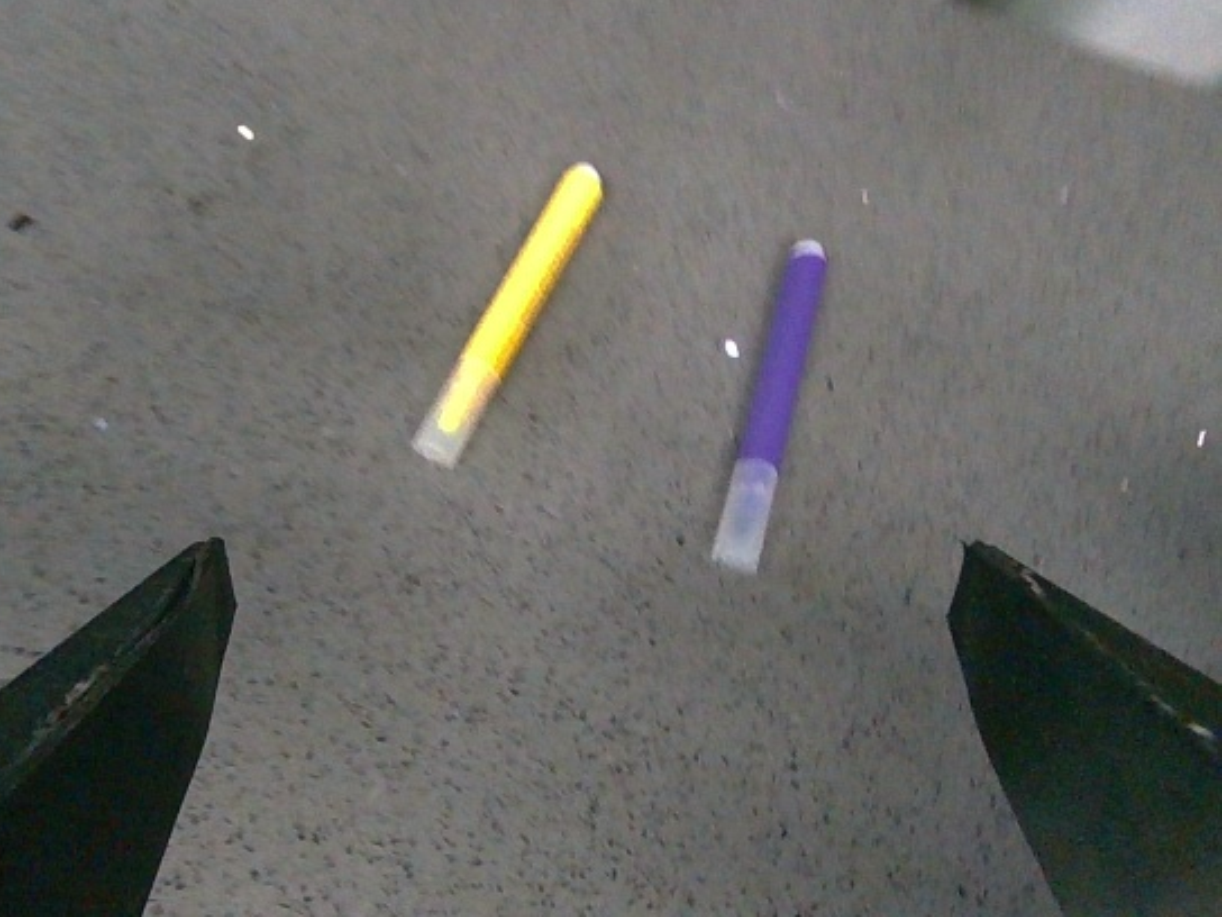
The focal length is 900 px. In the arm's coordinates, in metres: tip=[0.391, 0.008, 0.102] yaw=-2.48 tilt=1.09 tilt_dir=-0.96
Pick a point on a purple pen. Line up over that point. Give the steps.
Purple pen: at (769, 416)
Going straight down, the gripper lands at: (452, 805)
Error right in the picture ≈ 0.106 m
Error up in the picture ≈ 0.127 m
Picture right, in the arm's axes = (cos(yaw), sin(yaw)) = (cos(-2.48), sin(-2.48)) = (-0.789, -0.614)
Picture up, in the arm's axes = (-sin(yaw), cos(yaw)) = (0.614, -0.789)
Move = error right · picture right + error up · picture up = 0.106 · (-0.789, -0.614) + 0.127 · (0.614, -0.789) = (-0.006, -0.165) m
New position = tip + move = (0.391, 0.008) + (-0.006, -0.165) = (0.385, -0.157) m
Length of the move = √((-0.006)² + (-0.165)²) = 0.165 m
Already lined up (within 0.02 m)? 0.165 ≥ 0.02, so no
